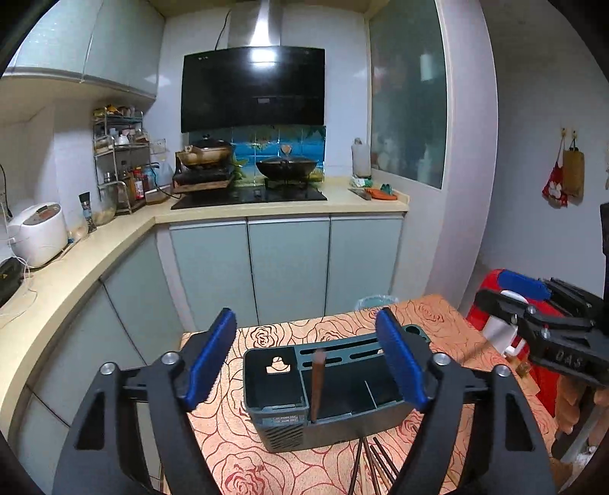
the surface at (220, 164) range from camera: 1070 mm.
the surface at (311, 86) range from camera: 1117 mm.
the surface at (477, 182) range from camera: 753 mm.
